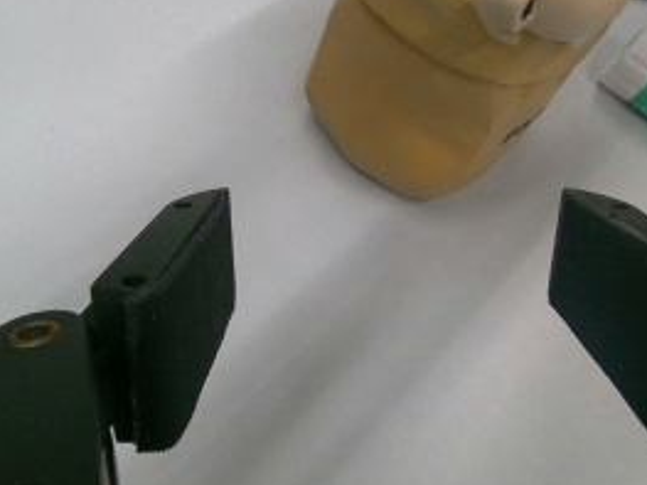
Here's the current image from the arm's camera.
> Find the distance between the spot at pixel [190, 11] and the camera. I need it in inches. No need to be exact.
about 8 inches
> Camera distance of the spot at pixel [183, 144]? I need it in inches. No need to be exact.
about 7 inches
> Compared with the spot at pixel [175, 50], is the spot at pixel [552, 451] farther from the camera?
no
> Distance of the spot at pixel [158, 208] from the lens? I need it in inches. No need to be exact.
about 7 inches
> i need the depth for the spot at pixel [70, 3]
I need it in inches. No need to be exact.
about 7 inches
> distance from camera to the spot at pixel [483, 121]? I need it in inches. No need to be exact.
about 5 inches
> How far is the spot at pixel [190, 11] to the spot at pixel [183, 144]? I need it in inches. No need to be exact.
about 2 inches
> Estimate the true distance between the spot at pixel [175, 50] and the spot at pixel [552, 451]. I need it in inches. No need to be exact.
about 7 inches
